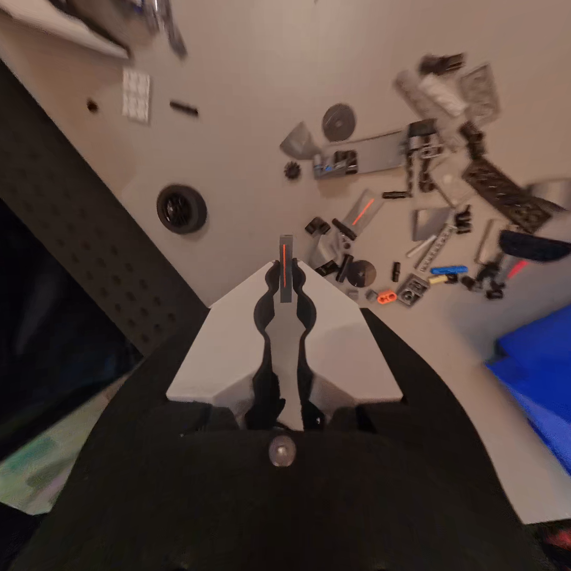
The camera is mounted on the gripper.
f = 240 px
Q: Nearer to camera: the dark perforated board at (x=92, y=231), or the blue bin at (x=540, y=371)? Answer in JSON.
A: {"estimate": "blue bin"}
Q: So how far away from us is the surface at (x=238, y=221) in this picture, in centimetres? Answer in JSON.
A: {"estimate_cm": 21.7}
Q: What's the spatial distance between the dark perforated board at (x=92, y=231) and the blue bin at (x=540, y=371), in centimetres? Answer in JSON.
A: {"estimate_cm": 37.1}
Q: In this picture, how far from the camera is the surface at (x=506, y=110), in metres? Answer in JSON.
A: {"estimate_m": 0.154}
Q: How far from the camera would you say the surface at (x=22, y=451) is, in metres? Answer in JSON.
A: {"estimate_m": 1.793}
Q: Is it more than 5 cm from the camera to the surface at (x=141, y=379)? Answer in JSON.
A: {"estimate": true}
